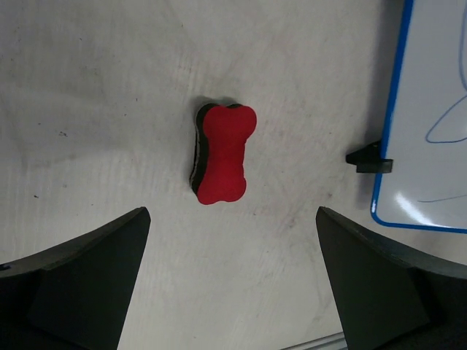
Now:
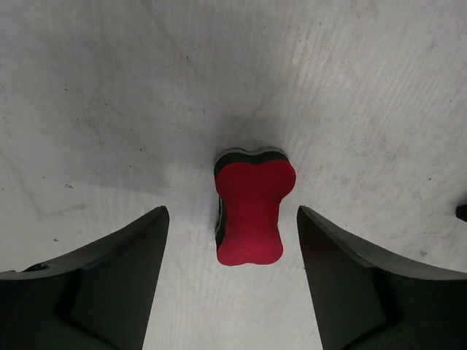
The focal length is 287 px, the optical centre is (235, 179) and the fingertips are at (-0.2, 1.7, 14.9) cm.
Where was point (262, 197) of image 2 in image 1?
[233, 138]
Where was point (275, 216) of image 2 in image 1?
[242, 155]
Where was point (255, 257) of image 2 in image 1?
[226, 194]
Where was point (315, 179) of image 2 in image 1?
[263, 131]
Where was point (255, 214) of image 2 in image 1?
[228, 152]
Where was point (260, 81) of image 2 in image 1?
[230, 49]
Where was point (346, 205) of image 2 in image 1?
[283, 153]
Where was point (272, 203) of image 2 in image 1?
[240, 143]
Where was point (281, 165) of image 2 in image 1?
[247, 110]
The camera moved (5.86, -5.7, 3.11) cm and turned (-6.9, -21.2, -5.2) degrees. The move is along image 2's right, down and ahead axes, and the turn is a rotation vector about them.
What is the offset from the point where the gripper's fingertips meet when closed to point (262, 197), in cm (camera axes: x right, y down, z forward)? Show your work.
In image 1: (233, 138)
Lens distortion: small
With the camera's turn undone = (233, 138) rotated by (6.9, 21.2, 5.2) degrees = (351, 102)
Parallax in y = 102 - 197 = -95 px
Pixels from centre = 102 - 179 = -77 px
Depth = (focal length * move down - pixels from centre * move ahead) / parallax = (287 * (-5.7) - (-77) * 3.11) / (-95) = (-1635.9 - (-239.47)) / (-95) = -1396.43 / (-95) = 14.7 cm
Right of the camera = (x - centre x) * depth / focal length = (262 - 235) * 14.7 / 287 = 1.4 cm
Down from the camera = (y - centre y) * depth / focal length = (197 - 179) * 14.7 / 287 = 0.9 cm
From the fingertips = (right, down, depth) - fingertips = (1.4, 0.9, 14.7) - (-0.2, 1.7, 14.9) = (1.6, -0.8, -0.2) cm
Is that point where the fingertips would close? yes
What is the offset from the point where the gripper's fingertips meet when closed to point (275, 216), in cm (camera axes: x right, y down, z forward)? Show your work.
In image 1: (242, 155)
Lens distortion: small
With the camera's turn undone = (242, 155) rotated by (6.9, 21.2, 5.2) degrees = (360, 122)
Parallax in y = 122 - 216 = -94 px
Pixels from centre = 122 - 179 = -57 px
Depth = (focal length * move down - pixels from centre * move ahead) / parallax = (287 * (-5.7) - (-57) * 3.11) / (-94) = (-1635.9 - (-177.27)) / (-94) = -1458.63 / (-94) = 15.5 cm
Right of the camera = (x - centre x) * depth / focal length = (275 - 235) * 15.5 / 287 = 2.2 cm
Down from the camera = (y - centre y) * depth / focal length = (216 - 179) * 15.5 / 287 = 2.0 cm
From the fingertips = (right, down, depth) - fingertips = (2.2, 2.0, 15.5) - (-0.2, 1.7, 14.9) = (2.4, 0.3, 0.6) cm
Is that point where the fingertips would close? maybe
